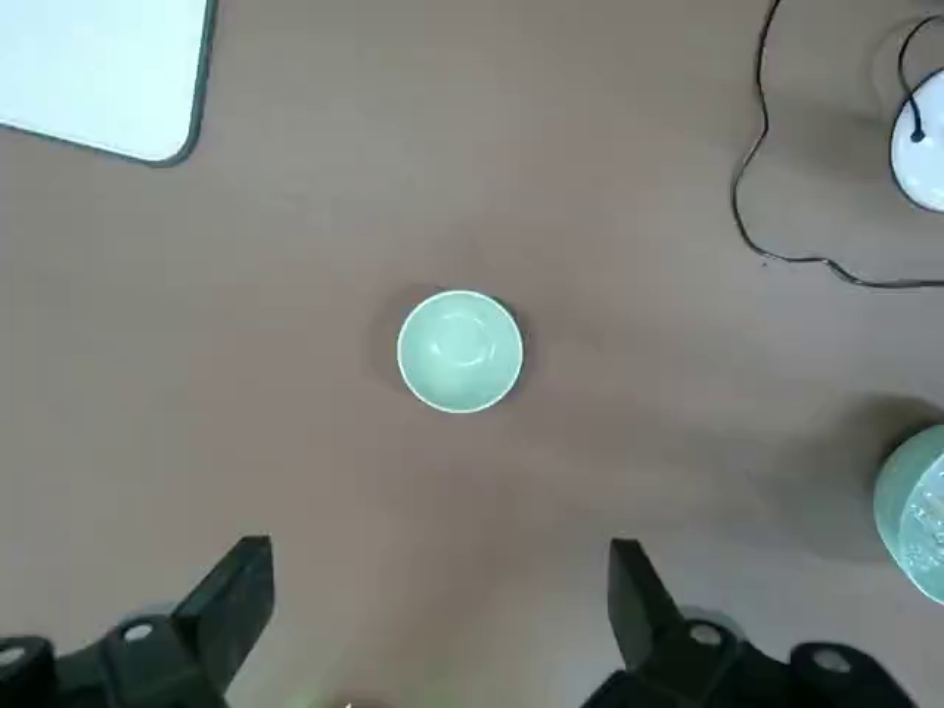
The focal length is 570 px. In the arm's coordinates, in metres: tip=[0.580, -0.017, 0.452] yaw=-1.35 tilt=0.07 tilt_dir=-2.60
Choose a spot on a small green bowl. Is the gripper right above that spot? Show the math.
Small green bowl: at (460, 348)
Going straight down, the gripper lands at: (464, 329)
Offset right in the image ≈ -0.003 m
Offset up in the image ≈ -0.020 m
Image right, in the arm's axes = (cos(yaw), sin(yaw)) = (cos(-1.35), sin(-1.35)) = (0.219, -0.976)
Image up, in the arm's axes = (-sin(yaw), cos(yaw)) = (0.976, 0.219)
Move = offset right · image right + offset up · image up = -0.003 · (0.219, -0.976) + (-0.020) · (0.976, 0.219) = (-0.020, -0.001) m
New position = tip + move = (0.580, -0.017) + (-0.020, -0.001) = (0.560, -0.018) m
Distance to move = √((-0.020)² + (-0.001)²) = 0.02002 m
Lined up (within 0.02 m)? 0.02002 ≥ 0.02, so no
